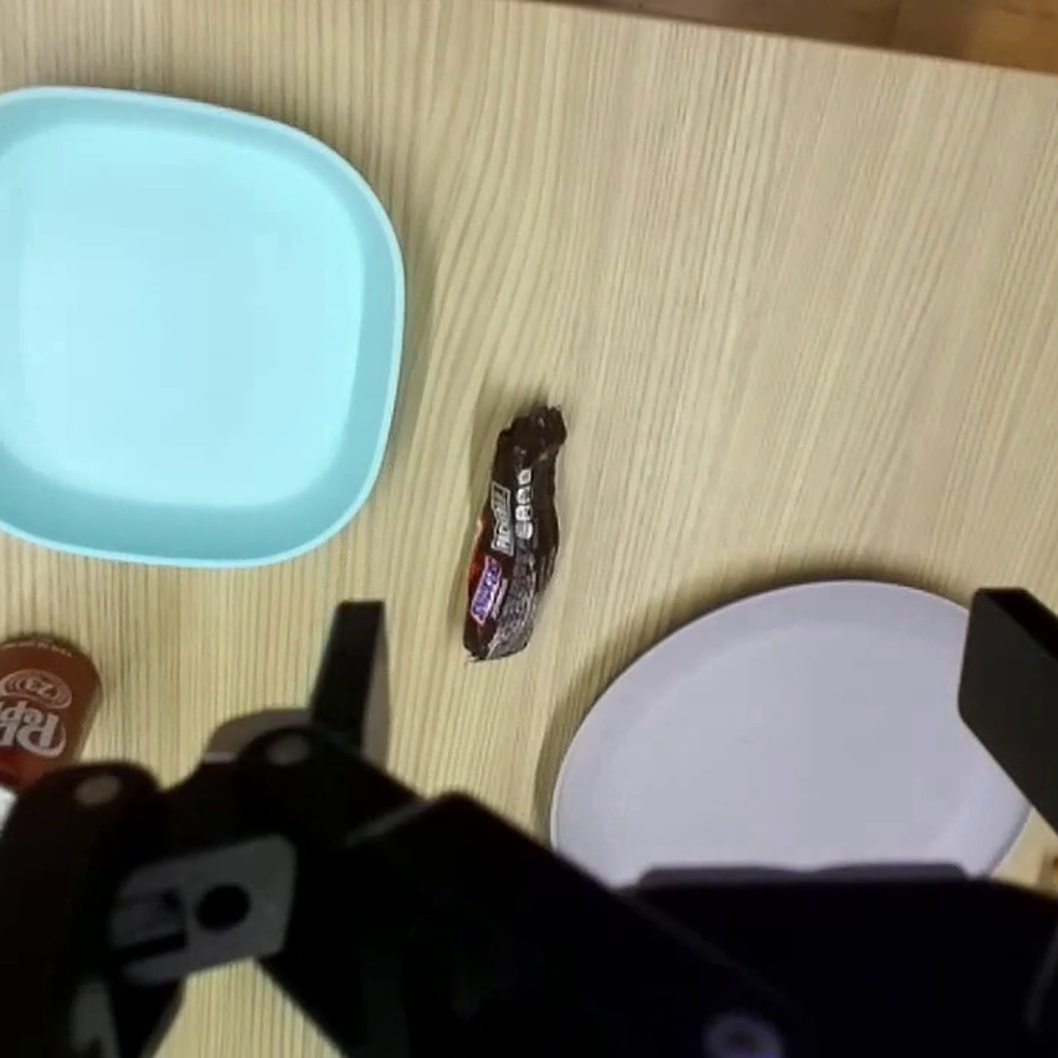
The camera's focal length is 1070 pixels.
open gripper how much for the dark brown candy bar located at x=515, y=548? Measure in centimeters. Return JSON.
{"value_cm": 3.6}
